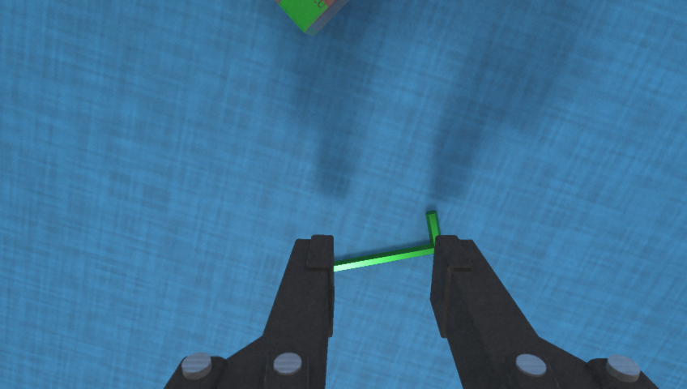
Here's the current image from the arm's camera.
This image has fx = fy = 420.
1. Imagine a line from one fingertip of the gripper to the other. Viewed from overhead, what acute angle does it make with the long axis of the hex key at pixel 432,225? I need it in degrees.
13°
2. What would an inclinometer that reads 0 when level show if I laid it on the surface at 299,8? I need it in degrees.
0°
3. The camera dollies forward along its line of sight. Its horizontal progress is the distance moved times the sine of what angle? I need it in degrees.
18°
